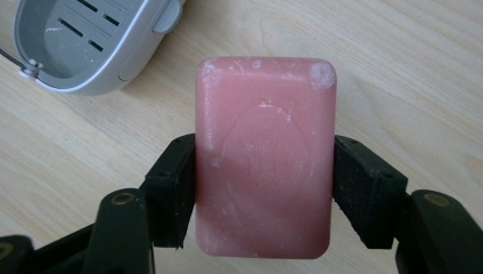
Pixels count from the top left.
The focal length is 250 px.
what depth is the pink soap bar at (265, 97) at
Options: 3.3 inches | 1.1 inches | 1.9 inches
3.3 inches
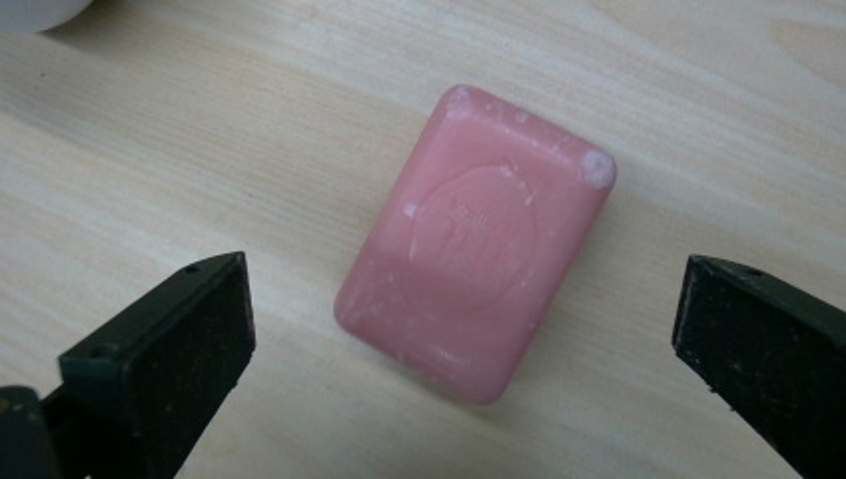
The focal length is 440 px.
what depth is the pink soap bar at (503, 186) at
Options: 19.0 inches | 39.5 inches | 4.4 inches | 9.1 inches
4.4 inches
